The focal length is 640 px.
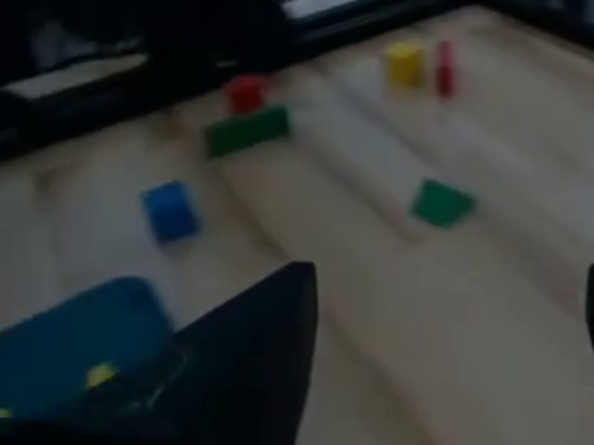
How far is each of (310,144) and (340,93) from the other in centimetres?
9.6

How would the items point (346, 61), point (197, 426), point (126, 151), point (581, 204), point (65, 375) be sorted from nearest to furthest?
point (197, 426) < point (65, 375) < point (581, 204) < point (126, 151) < point (346, 61)

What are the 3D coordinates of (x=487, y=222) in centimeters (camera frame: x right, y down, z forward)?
(13.4, 0.0, 43.5)

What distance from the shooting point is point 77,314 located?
13.74 inches

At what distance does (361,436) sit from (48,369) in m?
0.163

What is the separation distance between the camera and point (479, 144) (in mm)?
511

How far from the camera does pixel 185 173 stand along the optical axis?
55.2 centimetres

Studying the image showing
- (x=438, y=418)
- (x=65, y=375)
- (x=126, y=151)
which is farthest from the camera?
(x=126, y=151)

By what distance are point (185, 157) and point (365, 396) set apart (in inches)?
11.97

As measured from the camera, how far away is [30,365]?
34.6 centimetres

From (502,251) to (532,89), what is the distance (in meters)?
0.229

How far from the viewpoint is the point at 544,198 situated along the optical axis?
0.442 metres

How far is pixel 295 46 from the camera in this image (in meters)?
0.685

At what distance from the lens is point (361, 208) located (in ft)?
1.550

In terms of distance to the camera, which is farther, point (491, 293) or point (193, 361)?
point (491, 293)

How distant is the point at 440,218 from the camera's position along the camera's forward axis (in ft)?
1.448

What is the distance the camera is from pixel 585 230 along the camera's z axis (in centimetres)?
40.9

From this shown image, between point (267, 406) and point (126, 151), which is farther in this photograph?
point (126, 151)

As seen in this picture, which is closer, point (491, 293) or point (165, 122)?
point (491, 293)

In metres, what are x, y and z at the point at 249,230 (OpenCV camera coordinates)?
(-0.032, 0.005, 0.476)

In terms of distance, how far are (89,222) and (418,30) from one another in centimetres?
41.9

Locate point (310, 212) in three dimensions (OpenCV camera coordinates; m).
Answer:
(0.012, -0.008, 0.480)

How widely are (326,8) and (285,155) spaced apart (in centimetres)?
30.3
